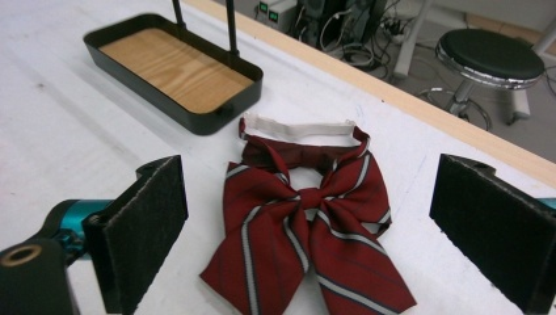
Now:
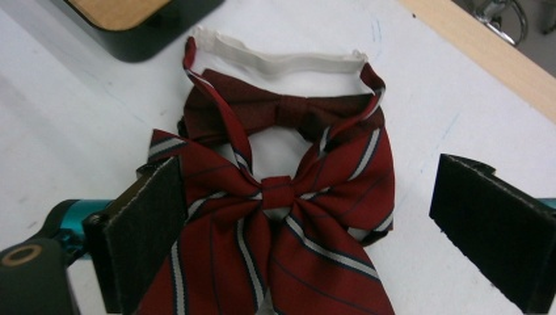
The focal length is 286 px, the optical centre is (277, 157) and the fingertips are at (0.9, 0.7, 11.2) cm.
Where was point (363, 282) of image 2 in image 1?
[377, 256]
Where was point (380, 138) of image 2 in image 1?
[371, 161]
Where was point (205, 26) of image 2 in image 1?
[250, 112]
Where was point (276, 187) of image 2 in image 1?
[308, 191]
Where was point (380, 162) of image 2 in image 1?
[374, 176]
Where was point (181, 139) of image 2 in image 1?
[246, 165]
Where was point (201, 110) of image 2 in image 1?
[253, 156]
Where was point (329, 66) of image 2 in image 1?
[332, 130]
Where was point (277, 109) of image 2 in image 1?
[302, 152]
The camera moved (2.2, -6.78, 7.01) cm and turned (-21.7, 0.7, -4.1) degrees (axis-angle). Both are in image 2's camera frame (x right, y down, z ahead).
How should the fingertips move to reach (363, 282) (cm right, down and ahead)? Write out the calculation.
Match in image 1: (377, 256)
Lens distortion: small
With the camera's turn undone = (377, 256) rotated by (21.7, -0.7, 4.1) degrees = (364, 150)
Disparity in y = 150 - 282 = -132 px
Pixels from centre = 150 - 157 = -7 px
Depth = (focal length × move down - pixels from centre × move ahead) / disparity = (286 × (-6.78) - (-7) × 7.01) / (-132) = (-1939.08 - (-49.07)) / (-132) = -1890.01 / (-132) = 14.3 cm
Right of the camera = (x - centre x) × depth / focal length = (363 - 277) × 14.3 / 286 = 4.3 cm
Down from the camera = (y - centre y) × depth / focal length = (282 - 157) × 14.3 / 286 = 6.2 cm
From the fingertips = (right, down, depth) - fingertips = (4.3, 6.2, 14.3) - (0.9, 0.7, 11.2) = (3.4, 5.5, 3.1) cm
Is that point where the fingertips would close? no
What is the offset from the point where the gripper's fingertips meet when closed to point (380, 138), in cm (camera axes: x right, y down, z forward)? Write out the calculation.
Match in image 1: (371, 161)
Lens distortion: small
With the camera's turn undone = (371, 161) rotated by (21.7, -0.7, 4.1) degrees = (377, 55)
Disparity in y = 55 - 138 = -83 px
Pixels from centre = 55 - 157 = -102 px
Depth = (focal length × move down - pixels from centre × move ahead) / disparity = (286 × (-6.78) - (-102) × 7.01) / (-83) = (-1939.08 - (-715.02)) / (-83) = -1224.06 / (-83) = 14.7 cm
Right of the camera = (x - centre x) × depth / focal length = (380 - 277) × 14.7 / 286 = 5.3 cm
Down from the camera = (y - centre y) × depth / focal length = (138 - 157) × 14.7 / 286 = -1.0 cm
From the fingertips = (right, down, depth) - fingertips = (5.3, -1.0, 14.7) - (0.9, 0.7, 11.2) = (4.4, -1.7, 3.5) cm
Is that point where the fingertips would close? no
